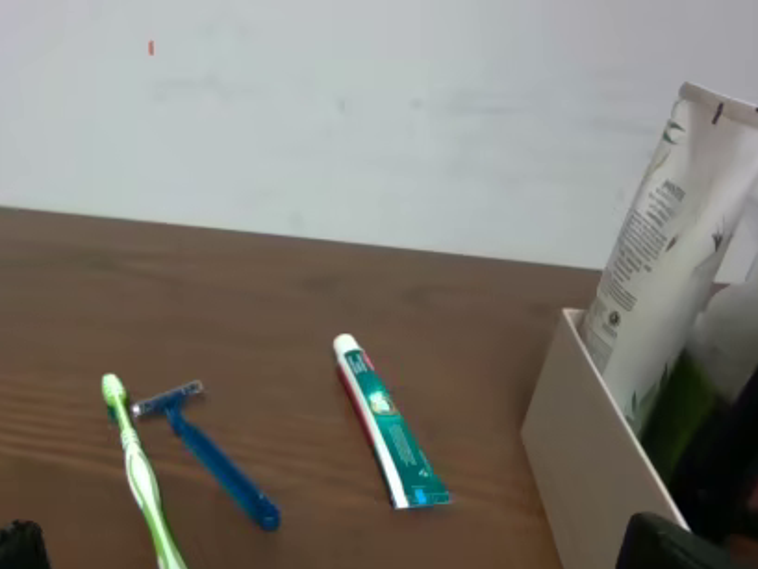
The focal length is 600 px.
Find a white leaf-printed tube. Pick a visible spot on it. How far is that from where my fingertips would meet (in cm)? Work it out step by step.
Where the fingertips would meet: pixel (313, 547), depth ~ 9.5 cm
White leaf-printed tube: pixel (720, 130), depth ~ 24.3 cm
Ahead = object depth - fingertip depth = 24.3 - 9.5 = 14.8 cm
Right of the fingertips ~ 16.4 cm
Down from the fingertips ~ -11.7 cm
Distance = sqrt(ahead**2 + right**2 + down**2) = sqrt(14.8**2 + 16.4**2 + (-11.7)**2) = 25.0 cm
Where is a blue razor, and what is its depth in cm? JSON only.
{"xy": [164, 404], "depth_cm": 37.1}
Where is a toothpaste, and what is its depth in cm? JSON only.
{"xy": [412, 480], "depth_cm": 32.5}
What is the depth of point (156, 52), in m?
0.539
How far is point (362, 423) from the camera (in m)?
0.367
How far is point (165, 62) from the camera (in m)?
0.542
